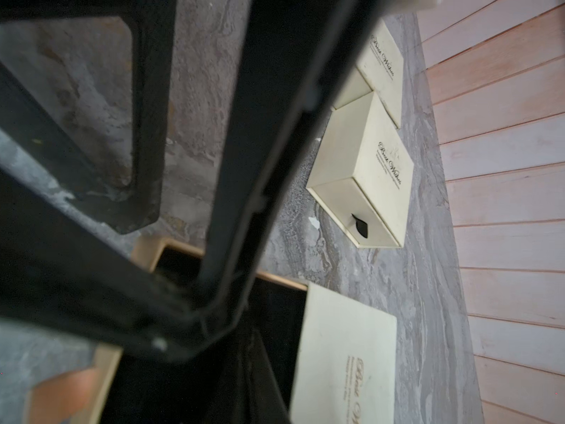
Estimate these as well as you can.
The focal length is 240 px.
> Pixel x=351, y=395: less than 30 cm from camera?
yes
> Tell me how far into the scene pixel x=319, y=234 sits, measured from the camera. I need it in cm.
approx. 18.0 cm
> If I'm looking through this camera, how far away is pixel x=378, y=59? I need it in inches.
approx. 8.0 in
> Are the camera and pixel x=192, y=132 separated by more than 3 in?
yes
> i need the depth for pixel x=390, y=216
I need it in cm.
approx. 18.3 cm
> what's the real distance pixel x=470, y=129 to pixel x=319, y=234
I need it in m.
approx. 0.422 m
